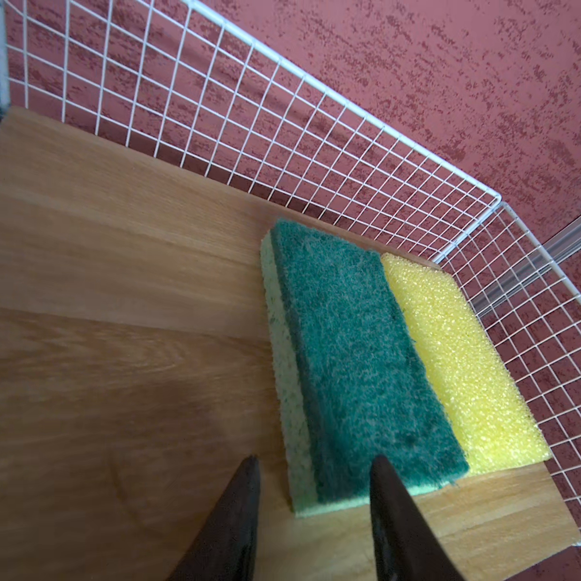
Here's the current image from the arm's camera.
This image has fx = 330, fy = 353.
The lateral shift required before the jaws line up with the dark green rectangular foam sponge @ (355, 362) is 0.018 metres right.
The TCP, moving up or down in the tool frame to center on the dark green rectangular foam sponge @ (355, 362), needs to go 0.005 metres up.
The approach-axis offset between the TCP and the yellow foam sponge @ (466, 362) is 0.077 metres.
With respect to the gripper tips, the lateral displacement of the yellow foam sponge @ (466, 362) is 0.083 metres right.
In the gripper's forward direction, the gap from the tips to the dark green rectangular foam sponge @ (355, 362) measures 0.043 metres.
